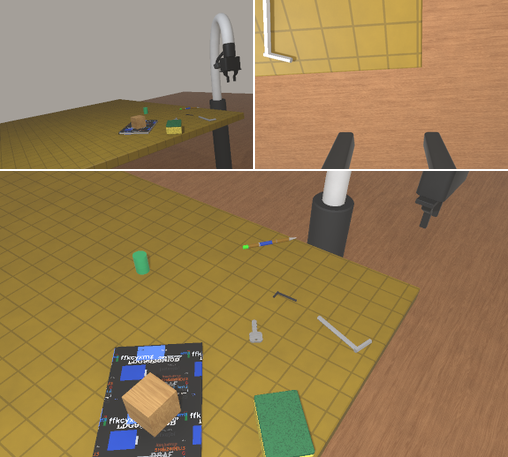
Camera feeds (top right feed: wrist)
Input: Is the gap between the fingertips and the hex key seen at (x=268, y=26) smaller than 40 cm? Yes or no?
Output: Yes.
